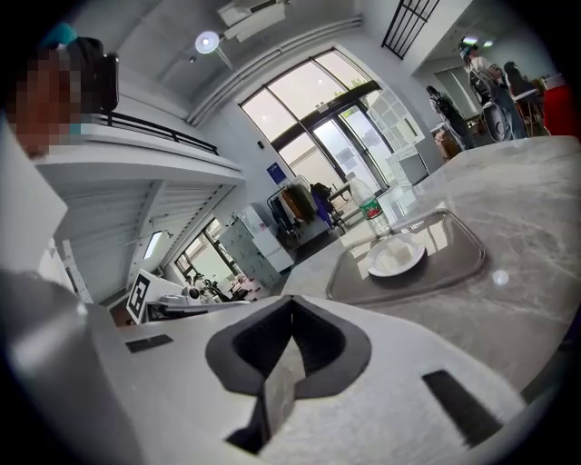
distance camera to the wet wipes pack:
Not in this picture
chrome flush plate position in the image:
Not found
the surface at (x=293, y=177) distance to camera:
10 ft
